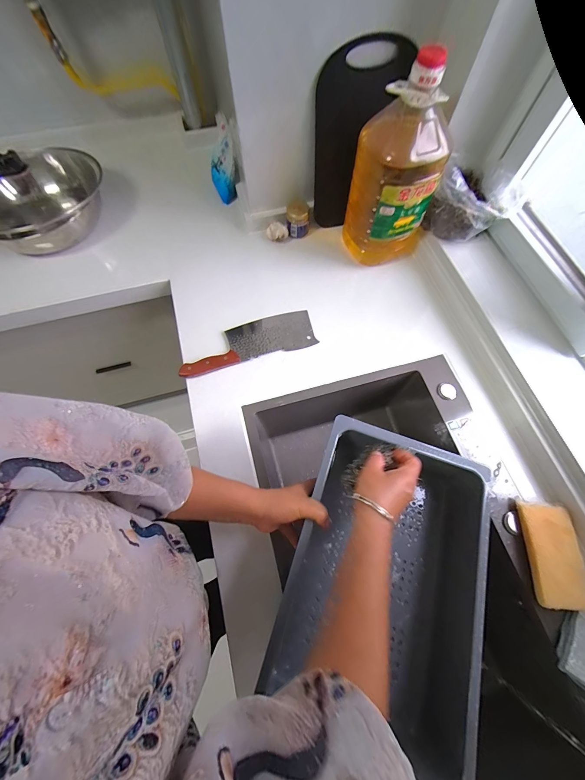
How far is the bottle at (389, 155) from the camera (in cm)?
59.1
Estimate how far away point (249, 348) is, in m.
0.627
